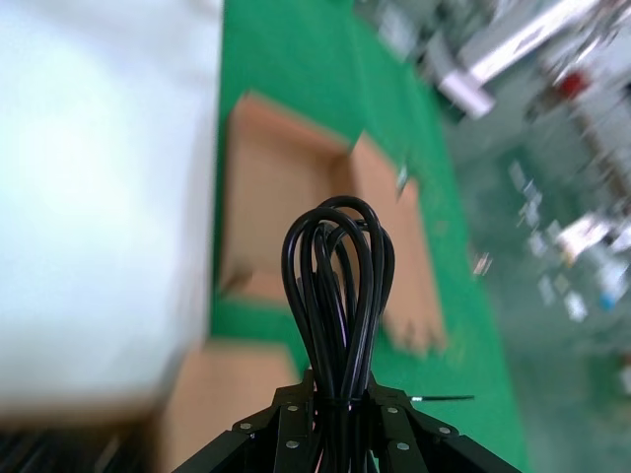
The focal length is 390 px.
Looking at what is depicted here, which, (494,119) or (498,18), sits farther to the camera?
(494,119)

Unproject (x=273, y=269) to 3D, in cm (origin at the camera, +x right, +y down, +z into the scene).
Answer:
(-5.1, 3.5, 45.2)

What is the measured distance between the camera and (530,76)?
204.74 inches

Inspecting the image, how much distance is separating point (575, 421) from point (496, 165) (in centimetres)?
211.3

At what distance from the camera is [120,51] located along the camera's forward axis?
42.4 centimetres

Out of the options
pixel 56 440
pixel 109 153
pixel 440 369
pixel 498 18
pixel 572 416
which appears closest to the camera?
pixel 56 440

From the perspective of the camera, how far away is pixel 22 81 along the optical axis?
341 millimetres

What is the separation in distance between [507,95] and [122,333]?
5.070m

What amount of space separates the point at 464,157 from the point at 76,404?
3.305m

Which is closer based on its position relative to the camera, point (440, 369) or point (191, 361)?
point (191, 361)

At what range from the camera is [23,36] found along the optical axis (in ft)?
1.173

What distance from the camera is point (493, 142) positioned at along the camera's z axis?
12.043 feet

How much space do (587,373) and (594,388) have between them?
4.46 inches

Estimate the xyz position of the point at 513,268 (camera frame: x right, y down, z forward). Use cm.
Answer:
(147.5, 22.2, 289.9)

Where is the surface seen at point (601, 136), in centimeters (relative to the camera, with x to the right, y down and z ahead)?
(398.3, -144.0, 534.9)

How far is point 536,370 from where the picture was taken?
2539mm

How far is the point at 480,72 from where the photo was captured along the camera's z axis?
113.10 inches

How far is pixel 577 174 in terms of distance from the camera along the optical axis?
15.848ft

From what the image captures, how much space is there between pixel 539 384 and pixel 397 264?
2.498 meters

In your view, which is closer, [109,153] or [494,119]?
[109,153]

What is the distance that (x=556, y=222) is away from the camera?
3.795 meters

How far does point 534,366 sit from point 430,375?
244.7cm

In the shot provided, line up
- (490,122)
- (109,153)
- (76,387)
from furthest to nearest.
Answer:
(490,122) > (109,153) > (76,387)
